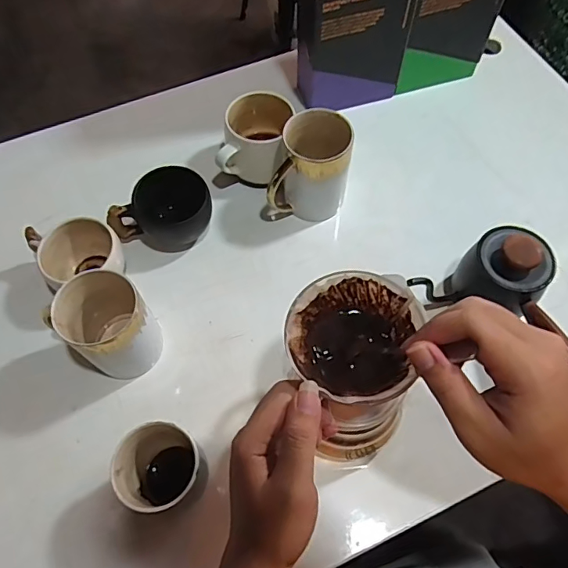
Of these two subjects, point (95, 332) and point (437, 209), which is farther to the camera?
point (437, 209)

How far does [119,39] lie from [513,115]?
197.5cm

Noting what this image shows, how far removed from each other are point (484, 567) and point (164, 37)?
209.7 cm

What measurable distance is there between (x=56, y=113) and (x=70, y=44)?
52.6 centimetres

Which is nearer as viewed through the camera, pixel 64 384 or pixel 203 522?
pixel 203 522

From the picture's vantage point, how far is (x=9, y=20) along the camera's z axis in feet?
7.085

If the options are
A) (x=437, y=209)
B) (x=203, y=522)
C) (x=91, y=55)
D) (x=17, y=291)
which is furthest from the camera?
(x=91, y=55)

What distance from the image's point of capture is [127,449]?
14.80 inches

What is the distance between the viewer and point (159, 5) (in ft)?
7.064

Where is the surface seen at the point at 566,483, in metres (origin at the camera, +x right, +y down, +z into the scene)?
(0.150, 0.106, 0.258)

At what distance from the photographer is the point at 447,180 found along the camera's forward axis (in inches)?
23.41

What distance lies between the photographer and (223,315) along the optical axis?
511 mm

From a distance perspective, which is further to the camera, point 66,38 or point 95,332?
point 66,38

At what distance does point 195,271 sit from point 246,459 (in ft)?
0.906

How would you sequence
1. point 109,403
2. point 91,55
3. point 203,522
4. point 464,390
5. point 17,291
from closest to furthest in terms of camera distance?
point 464,390 < point 203,522 < point 109,403 < point 17,291 < point 91,55

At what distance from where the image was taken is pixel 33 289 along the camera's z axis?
1.743 ft

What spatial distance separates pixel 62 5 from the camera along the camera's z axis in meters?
2.233

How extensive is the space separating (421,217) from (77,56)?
2.000 meters

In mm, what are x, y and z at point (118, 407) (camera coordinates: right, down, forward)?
(-161, 120, 470)

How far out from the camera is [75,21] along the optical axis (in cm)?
222.3

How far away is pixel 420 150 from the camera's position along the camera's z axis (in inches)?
23.68

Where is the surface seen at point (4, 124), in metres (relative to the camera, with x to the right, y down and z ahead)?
(-1.035, -0.592, 1.790)

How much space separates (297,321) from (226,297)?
19.8 cm
